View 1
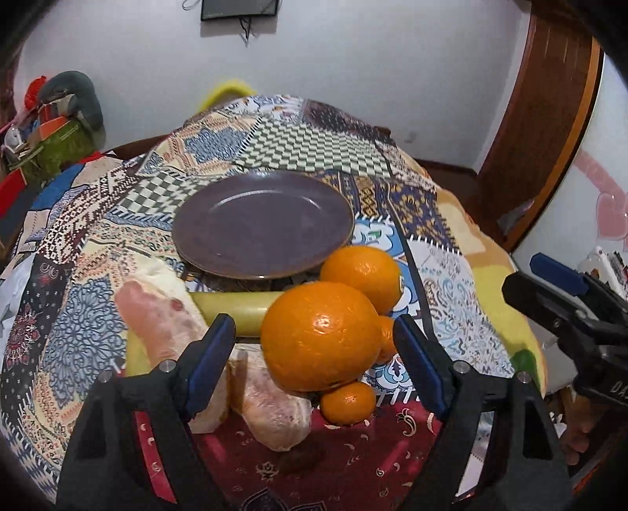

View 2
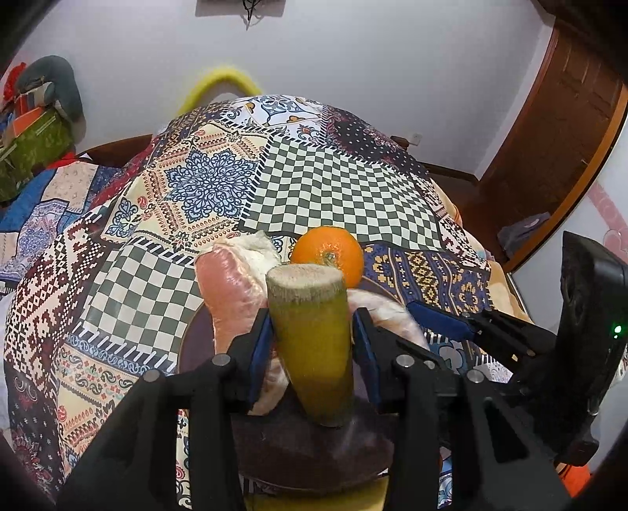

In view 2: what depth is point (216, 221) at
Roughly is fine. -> In camera coordinates, point (216, 221) has a depth of 26 centimetres.
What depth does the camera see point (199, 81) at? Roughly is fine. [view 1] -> Measured from the camera, point (199, 81) is 98 centimetres away.
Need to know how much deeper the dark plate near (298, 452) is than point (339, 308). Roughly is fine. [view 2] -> Along the depth axis, the dark plate near (298, 452) lies beyond point (339, 308) by 2 centimetres.
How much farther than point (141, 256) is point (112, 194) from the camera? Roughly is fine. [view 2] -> Along the depth axis, point (112, 194) lies beyond point (141, 256) by 10 centimetres.
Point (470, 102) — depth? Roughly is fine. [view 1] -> The photo places point (470, 102) at a depth of 133 centimetres.
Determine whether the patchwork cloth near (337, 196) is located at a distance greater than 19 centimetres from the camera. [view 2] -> yes
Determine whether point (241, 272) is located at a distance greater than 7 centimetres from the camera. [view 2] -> yes
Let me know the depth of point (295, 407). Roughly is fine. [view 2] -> From the lens, point (295, 407) is about 14 centimetres away.
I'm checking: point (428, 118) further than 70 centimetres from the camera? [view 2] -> yes
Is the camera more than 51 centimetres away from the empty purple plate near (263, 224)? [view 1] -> no
